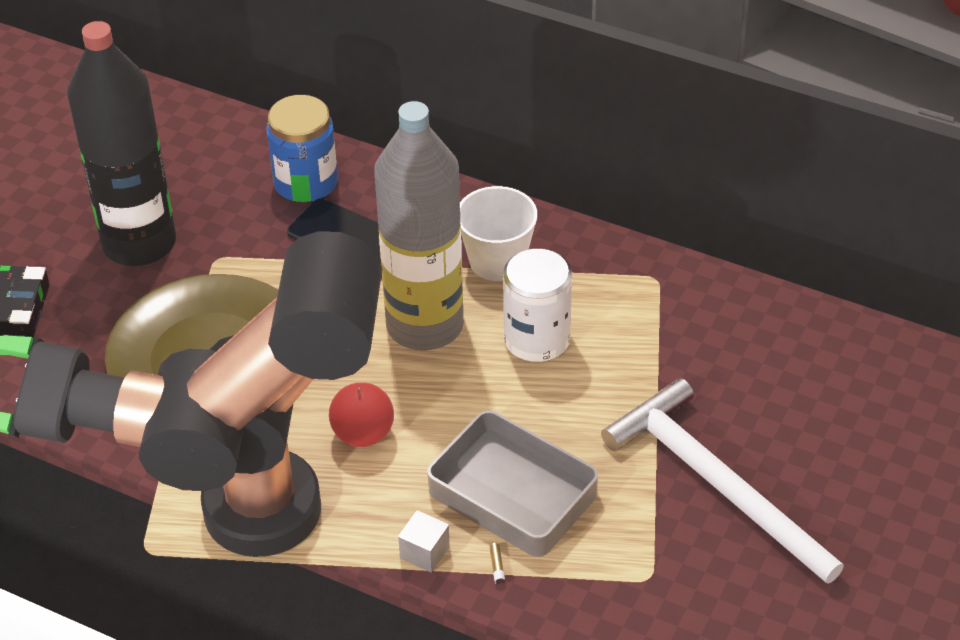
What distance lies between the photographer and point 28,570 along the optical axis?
3045mm

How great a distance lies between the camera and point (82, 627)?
62.31 inches

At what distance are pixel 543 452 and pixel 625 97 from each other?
20.69 inches

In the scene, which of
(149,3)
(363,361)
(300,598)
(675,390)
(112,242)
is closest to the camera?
(363,361)

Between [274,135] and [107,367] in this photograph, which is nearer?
[107,367]

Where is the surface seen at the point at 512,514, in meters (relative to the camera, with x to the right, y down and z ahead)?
(0.033, 0.200, 1.978)

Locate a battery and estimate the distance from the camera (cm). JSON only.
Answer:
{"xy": [497, 563], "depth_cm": 192.7}

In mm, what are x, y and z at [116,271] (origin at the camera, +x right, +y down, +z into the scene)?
(-421, -56, 2232)

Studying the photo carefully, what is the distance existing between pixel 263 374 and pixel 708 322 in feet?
2.005

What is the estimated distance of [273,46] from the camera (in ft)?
8.402

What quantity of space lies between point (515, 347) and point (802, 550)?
1.304 feet

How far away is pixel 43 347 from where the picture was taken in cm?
183.3

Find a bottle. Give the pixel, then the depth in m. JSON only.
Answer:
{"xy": [420, 234], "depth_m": 2.008}

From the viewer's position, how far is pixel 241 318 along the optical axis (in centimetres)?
217.1

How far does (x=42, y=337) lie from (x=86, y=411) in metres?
0.372

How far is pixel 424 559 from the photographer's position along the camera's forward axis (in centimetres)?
192.3

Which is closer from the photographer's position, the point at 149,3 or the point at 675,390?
the point at 675,390

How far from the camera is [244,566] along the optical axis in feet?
9.984

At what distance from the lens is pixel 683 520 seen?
6.477 feet
